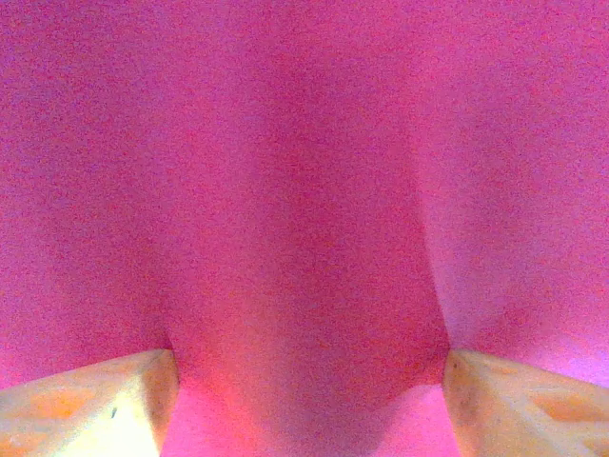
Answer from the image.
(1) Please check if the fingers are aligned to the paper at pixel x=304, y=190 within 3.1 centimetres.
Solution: no
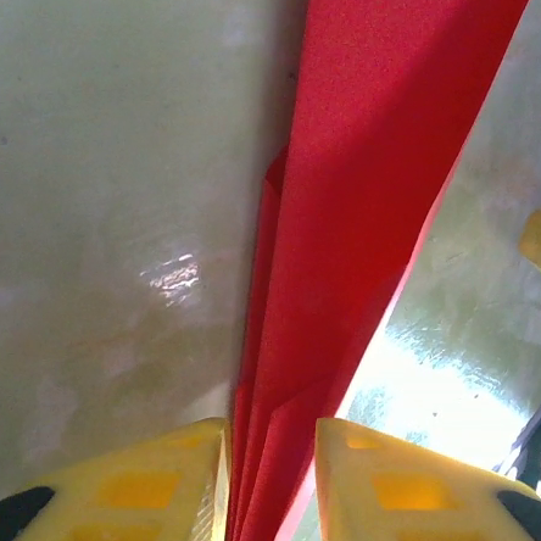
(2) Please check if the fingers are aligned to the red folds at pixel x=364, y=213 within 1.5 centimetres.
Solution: no
